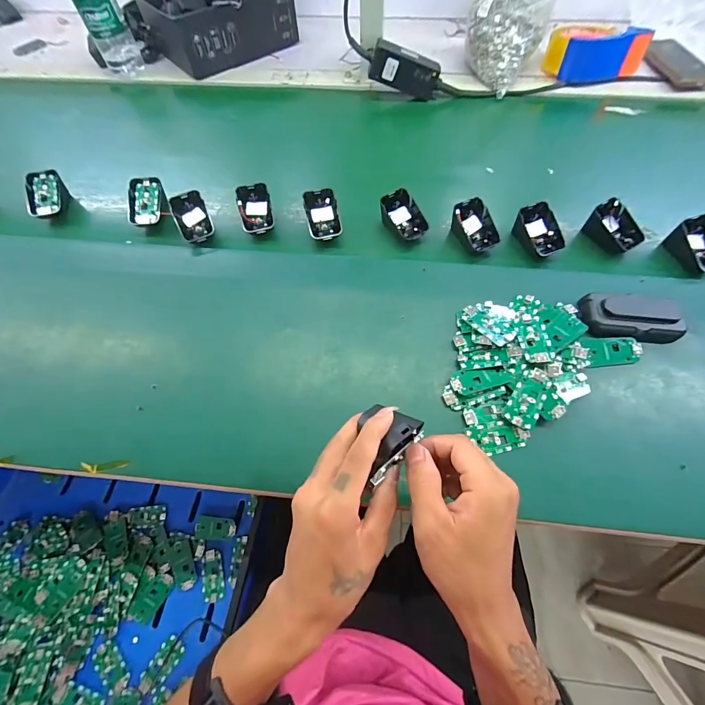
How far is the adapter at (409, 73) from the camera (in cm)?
60.8
